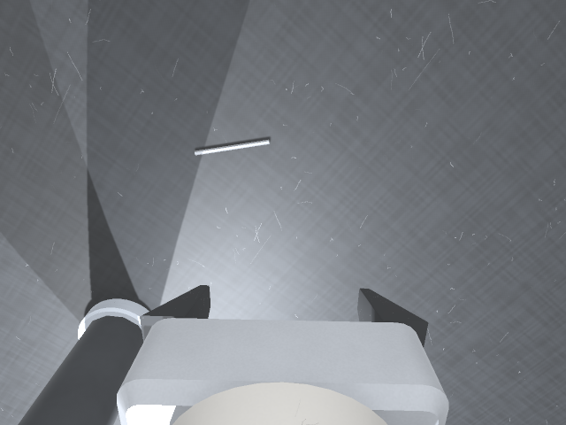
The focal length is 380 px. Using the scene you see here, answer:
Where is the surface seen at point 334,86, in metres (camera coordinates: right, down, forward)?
(0.049, -0.118, 0.352)

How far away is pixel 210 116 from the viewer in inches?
14.24

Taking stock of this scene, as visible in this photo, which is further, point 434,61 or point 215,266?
point 215,266

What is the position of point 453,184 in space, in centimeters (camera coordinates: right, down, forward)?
(17.6, -2.9, 38.9)

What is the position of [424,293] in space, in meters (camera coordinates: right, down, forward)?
(0.165, 0.095, 0.438)

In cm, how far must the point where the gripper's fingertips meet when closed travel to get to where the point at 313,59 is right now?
23.6

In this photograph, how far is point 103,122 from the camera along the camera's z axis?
363mm

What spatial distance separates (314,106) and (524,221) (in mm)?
260

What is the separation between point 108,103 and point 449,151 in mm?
336

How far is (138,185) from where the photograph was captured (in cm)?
38.7

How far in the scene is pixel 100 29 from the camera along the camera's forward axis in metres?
0.333

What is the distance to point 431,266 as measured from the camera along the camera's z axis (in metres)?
0.425

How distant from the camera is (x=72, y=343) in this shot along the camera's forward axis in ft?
1.518

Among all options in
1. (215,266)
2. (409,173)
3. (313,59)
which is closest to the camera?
(313,59)

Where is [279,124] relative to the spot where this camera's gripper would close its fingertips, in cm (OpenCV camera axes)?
(-0.4, -13.0, 16.7)

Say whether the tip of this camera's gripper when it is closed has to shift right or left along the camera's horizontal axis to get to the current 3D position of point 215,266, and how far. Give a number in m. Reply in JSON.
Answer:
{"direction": "left", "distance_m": 0.077}

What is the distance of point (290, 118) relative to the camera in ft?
1.190

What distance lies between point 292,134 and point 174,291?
0.226m

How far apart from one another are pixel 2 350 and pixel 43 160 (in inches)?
10.37

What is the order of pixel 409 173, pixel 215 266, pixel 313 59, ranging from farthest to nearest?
pixel 215 266 → pixel 409 173 → pixel 313 59

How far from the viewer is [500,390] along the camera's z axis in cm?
49.5

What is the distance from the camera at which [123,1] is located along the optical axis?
32.5cm

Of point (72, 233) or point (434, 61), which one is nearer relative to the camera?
point (434, 61)

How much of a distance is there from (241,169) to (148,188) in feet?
0.327

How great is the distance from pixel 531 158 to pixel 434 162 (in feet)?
0.322

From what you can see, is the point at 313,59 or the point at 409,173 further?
the point at 409,173
